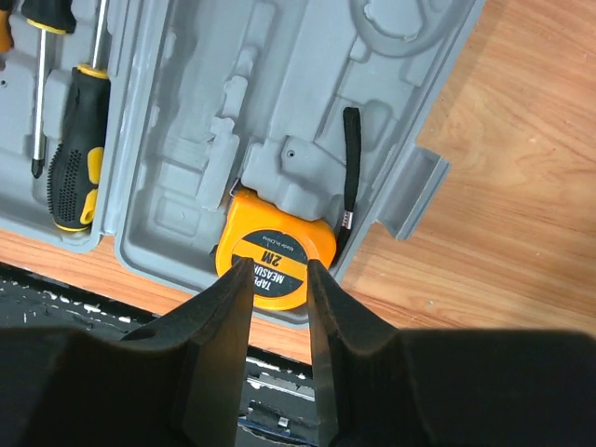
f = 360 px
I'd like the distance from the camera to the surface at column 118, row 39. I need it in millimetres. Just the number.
153
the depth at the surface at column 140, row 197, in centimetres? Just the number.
18.8
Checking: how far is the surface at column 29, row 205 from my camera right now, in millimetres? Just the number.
200
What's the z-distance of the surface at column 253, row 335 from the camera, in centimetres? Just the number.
24.4
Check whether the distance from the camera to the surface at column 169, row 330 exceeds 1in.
Yes.
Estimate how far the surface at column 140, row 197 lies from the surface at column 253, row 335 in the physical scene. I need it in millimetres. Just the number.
118
